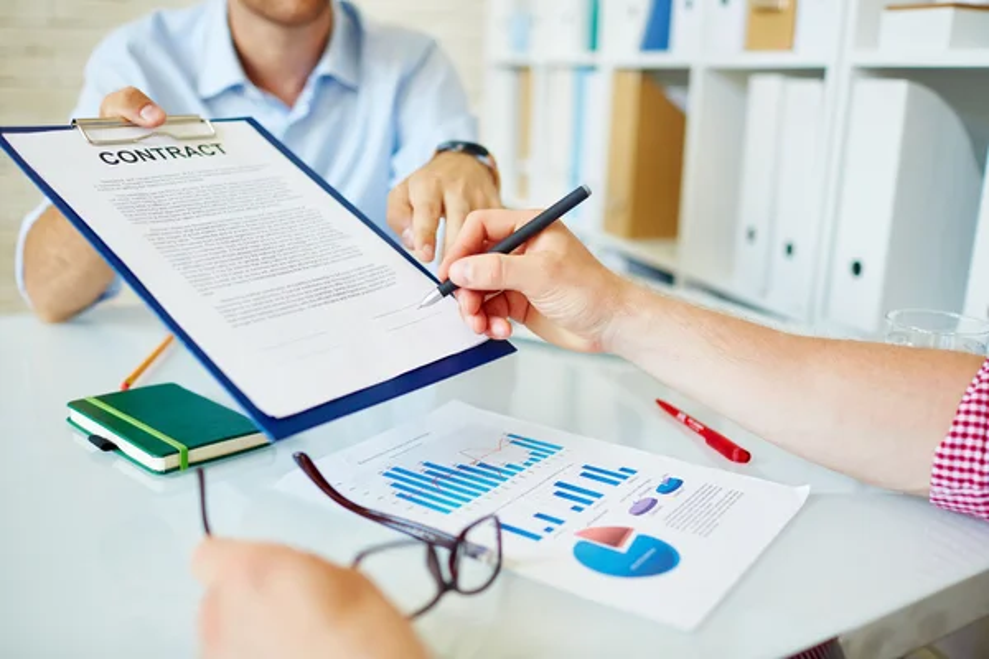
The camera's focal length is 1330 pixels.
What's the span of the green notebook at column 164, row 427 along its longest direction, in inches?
About 5.0 in.
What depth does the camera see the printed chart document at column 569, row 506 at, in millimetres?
About 765 mm.
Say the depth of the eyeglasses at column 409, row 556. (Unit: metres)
About 0.728 m.
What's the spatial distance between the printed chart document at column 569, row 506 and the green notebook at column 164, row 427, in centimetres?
About 27.1 cm.
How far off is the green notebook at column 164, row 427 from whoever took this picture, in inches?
About 33.4 in.
